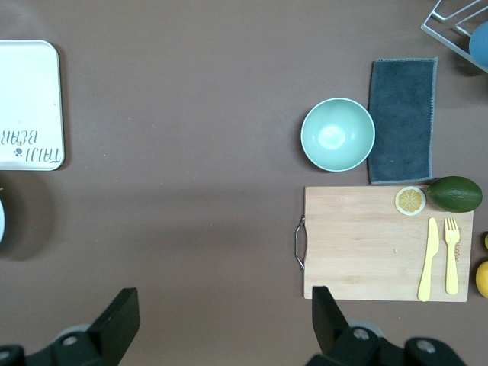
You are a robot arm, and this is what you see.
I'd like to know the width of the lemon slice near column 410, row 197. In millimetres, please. 59 mm
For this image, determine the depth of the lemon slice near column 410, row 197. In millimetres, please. 576 mm
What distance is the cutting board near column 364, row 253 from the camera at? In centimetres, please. 59.6 cm
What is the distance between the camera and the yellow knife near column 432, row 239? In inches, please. 23.0 in
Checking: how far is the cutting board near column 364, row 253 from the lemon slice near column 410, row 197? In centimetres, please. 14.2 cm
